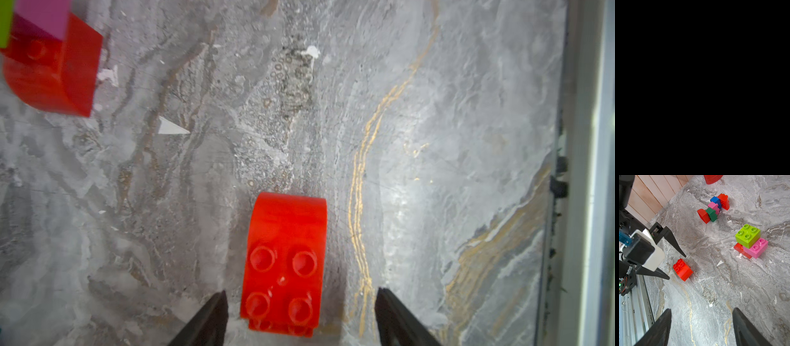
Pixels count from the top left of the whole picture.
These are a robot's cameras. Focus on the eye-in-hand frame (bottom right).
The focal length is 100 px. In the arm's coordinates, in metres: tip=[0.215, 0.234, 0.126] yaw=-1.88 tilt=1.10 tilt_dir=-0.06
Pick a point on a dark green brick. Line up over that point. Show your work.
Dark green brick: at (712, 213)
Where the gripper would land: (729, 320)
Error right in the image: about -0.008 m
Error up in the image: about 0.267 m
Image right, in the arm's axes = (cos(yaw), sin(yaw)) = (cos(-1.88), sin(-1.88)) = (-0.304, -0.953)
Image up, in the arm's axes = (-sin(yaw), cos(yaw)) = (0.953, -0.304)
Move = error right * image right + error up * image up = -0.008 * (-0.304, -0.953) + 0.267 * (0.953, -0.304) = (0.257, -0.074) m
Goal = tip + move = (0.215, 0.234) + (0.257, -0.074) = (0.472, 0.160) m
Distance to move = sqrt(0.257^2 + (-0.074)^2) = 0.267 m
Lined up before the move (within 0.02 m)? 0.267 >= 0.02, so no
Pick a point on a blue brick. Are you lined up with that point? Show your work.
Blue brick: at (715, 200)
Where the gripper would land: (729, 320)
Error right in the image: about 0.009 m (as if seen from straight overhead; perspective puts the point's pixel left of the landing spot)
Error up in the image: about 0.319 m
Image right, in the arm's axes = (cos(yaw), sin(yaw)) = (cos(-1.88), sin(-1.88)) = (-0.304, -0.953)
Image up, in the arm's axes = (-sin(yaw), cos(yaw)) = (0.953, -0.304)
Move = error right * image right + error up * image up = 0.009 * (-0.304, -0.953) + 0.319 * (0.953, -0.304) = (0.301, -0.106) m
Goal = tip + move = (0.215, 0.234) + (0.301, -0.106) = (0.516, 0.128) m
Distance to move = sqrt(0.301^2 + (-0.106)^2) = 0.319 m
Lined up (within 0.02 m)? 0.319 >= 0.02, so no
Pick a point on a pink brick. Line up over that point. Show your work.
Pink brick: at (757, 249)
Where the gripper would land: (729, 320)
Error right in the image: about 0.076 m
Error up in the image: about 0.101 m
Image right, in the arm's axes = (cos(yaw), sin(yaw)) = (cos(-1.88), sin(-1.88)) = (-0.304, -0.953)
Image up, in the arm's axes = (-sin(yaw), cos(yaw)) = (0.953, -0.304)
Move = error right * image right + error up * image up = 0.076 * (-0.304, -0.953) + 0.101 * (0.953, -0.304) = (0.073, -0.103) m
Goal = tip + move = (0.215, 0.234) + (0.073, -0.103) = (0.288, 0.131) m
Distance to move = sqrt(0.073^2 + (-0.103)^2) = 0.126 m
Lined up before the move (within 0.02 m)? 0.126 >= 0.02, so no
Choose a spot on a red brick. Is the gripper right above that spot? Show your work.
Red brick: at (739, 249)
Where the gripper would land: (729, 320)
Error right in the image: about 0.047 m
Error up in the image: about 0.128 m
Image right, in the arm's axes = (cos(yaw), sin(yaw)) = (cos(-1.88), sin(-1.88)) = (-0.304, -0.953)
Image up, in the arm's axes = (-sin(yaw), cos(yaw)) = (0.953, -0.304)
Move = error right * image right + error up * image up = 0.047 * (-0.304, -0.953) + 0.128 * (0.953, -0.304) = (0.108, -0.084) m
Goal = tip + move = (0.215, 0.234) + (0.108, -0.084) = (0.323, 0.150) m
Distance to move = sqrt(0.108^2 + (-0.084)^2) = 0.137 m
Lined up (within 0.02 m)? 0.137 >= 0.02, so no
